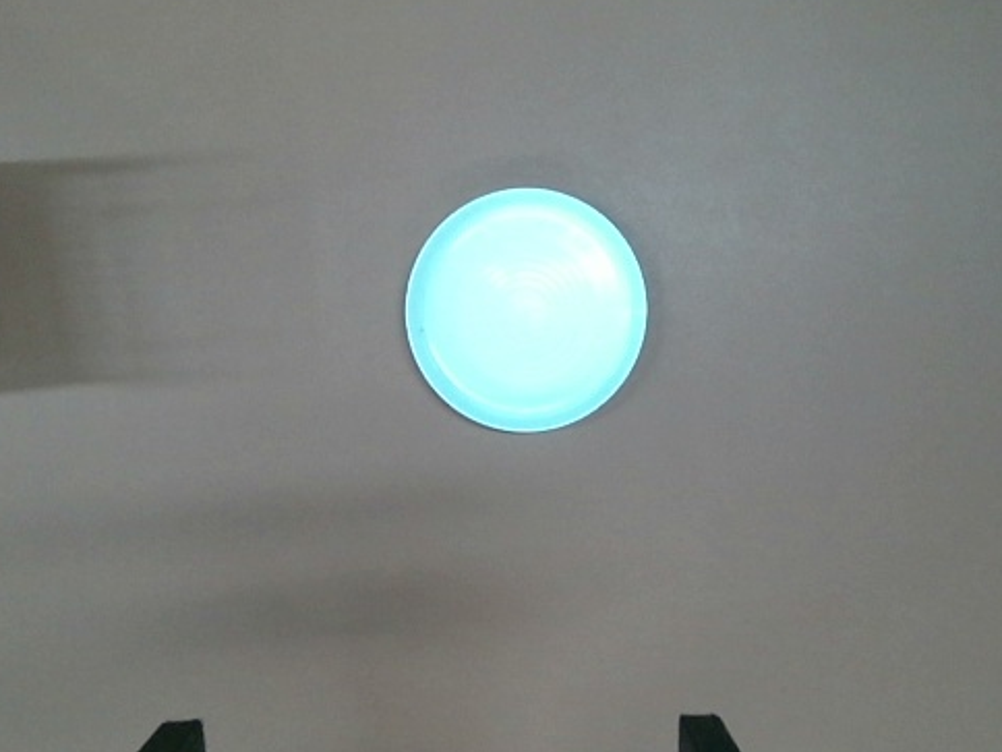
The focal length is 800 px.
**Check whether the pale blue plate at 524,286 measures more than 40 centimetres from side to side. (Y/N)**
N

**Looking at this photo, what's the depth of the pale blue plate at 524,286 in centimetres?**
Around 62.8 centimetres.

